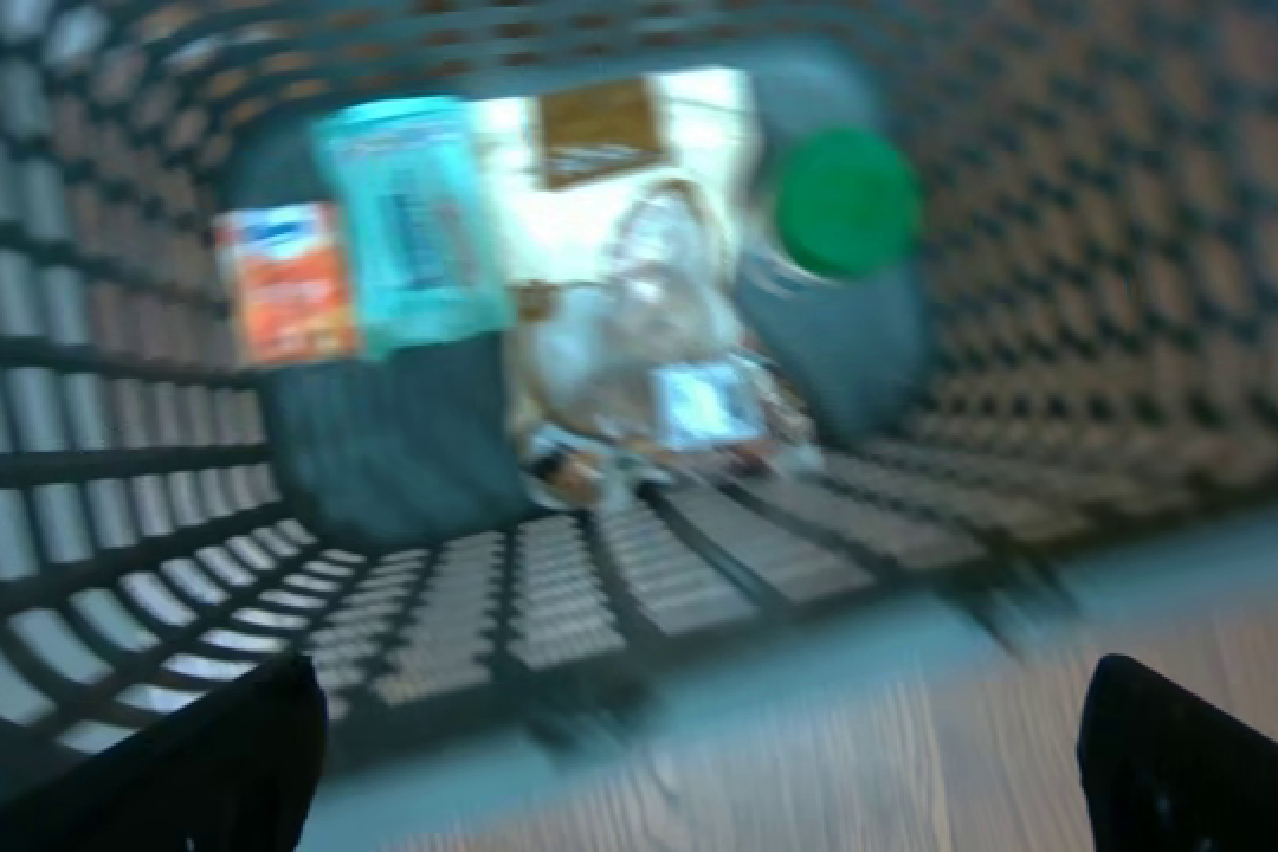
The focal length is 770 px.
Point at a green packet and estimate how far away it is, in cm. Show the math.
Location: (389, 143)
Edges: (383, 99), (440, 341)
Span in the image = √((440 - 383)² + (341 - 99)²) = 249 px
True span ≈ 12.4 cm
Depth = focal length × true span / span in the image = 770 × 12.4 / 249 = 38.3 cm
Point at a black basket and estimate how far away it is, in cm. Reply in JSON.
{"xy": [1130, 363], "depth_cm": 30.7}
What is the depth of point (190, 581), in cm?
27.1
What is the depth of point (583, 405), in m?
0.392
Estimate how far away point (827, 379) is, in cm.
43.4
